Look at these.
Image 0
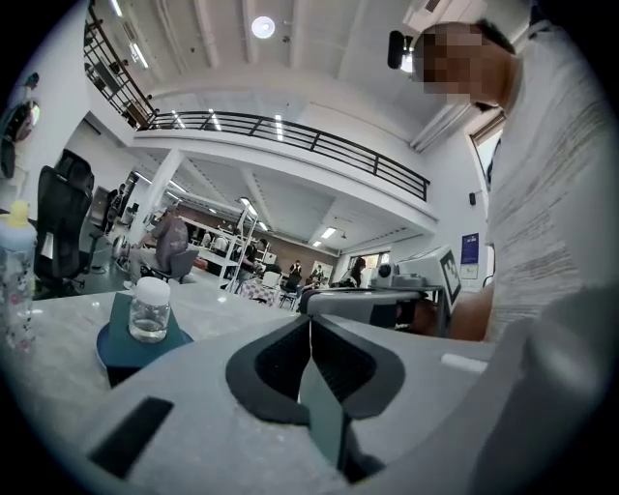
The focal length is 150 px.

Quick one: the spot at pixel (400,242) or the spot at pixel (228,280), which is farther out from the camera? the spot at pixel (400,242)
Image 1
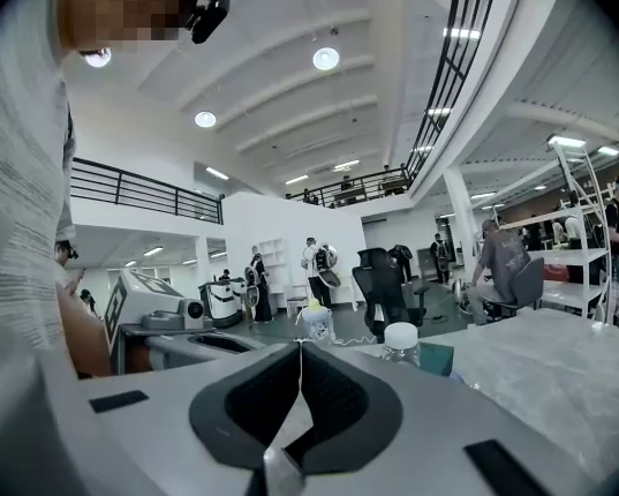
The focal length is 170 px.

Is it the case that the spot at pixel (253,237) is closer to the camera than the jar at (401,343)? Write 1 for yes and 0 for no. 0
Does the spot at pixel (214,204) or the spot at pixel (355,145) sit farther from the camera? the spot at pixel (355,145)
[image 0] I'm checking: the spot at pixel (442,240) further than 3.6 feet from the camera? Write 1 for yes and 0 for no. 1
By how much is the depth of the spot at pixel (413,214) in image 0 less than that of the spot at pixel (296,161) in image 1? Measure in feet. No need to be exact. 17 feet
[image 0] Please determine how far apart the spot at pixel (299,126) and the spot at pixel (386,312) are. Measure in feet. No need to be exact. 12 feet
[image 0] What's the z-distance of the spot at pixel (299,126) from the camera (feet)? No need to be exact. 8 feet
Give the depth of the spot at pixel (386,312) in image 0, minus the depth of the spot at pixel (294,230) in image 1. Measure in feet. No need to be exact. -14 feet
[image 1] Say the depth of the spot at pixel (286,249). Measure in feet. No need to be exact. 14 feet
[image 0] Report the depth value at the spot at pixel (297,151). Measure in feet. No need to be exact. 7 feet
